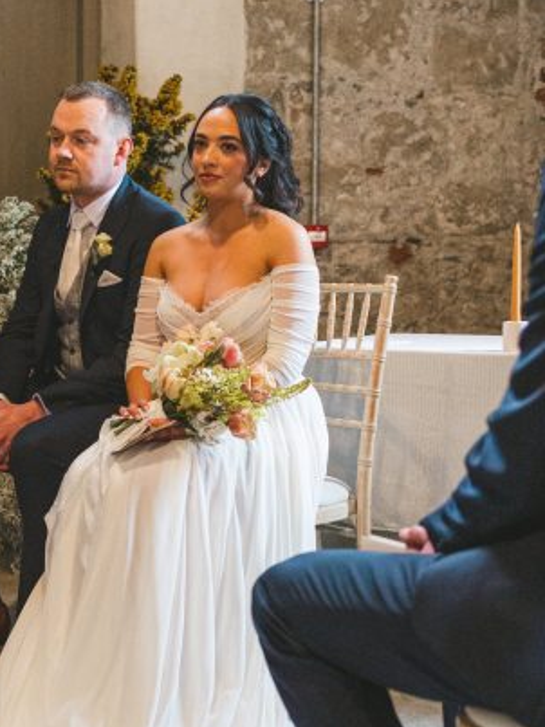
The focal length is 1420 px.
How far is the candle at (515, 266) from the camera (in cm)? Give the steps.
Edges: (517, 222), (515, 322)
Real size ~ 26.2 cm
Apparent size = sqrt((517 - 515)**2 + (322 - 222)**2) = 100 px
Depth = focal length * real size / apparent size = 1420 * 26.2 / 100 = 372.0 cm
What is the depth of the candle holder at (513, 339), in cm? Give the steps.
Edges: (514, 320), (507, 353)
Real size ~ 9.2 cm
Apparent size = sqrt((514 - 507)**2 + (353 - 320)**2) = 34 px
Depth = focal length * real size / apparent size = 1420 * 9.2 / 34 = 384.2 cm
